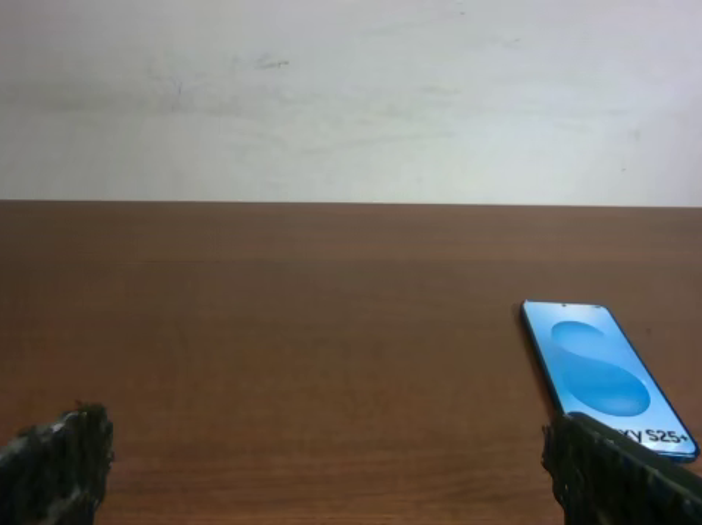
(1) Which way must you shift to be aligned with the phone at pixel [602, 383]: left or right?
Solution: right
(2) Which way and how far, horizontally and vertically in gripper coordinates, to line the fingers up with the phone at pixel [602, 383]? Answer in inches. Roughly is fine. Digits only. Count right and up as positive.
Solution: [8, -6]
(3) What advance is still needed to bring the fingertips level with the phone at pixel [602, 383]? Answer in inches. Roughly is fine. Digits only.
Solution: 8
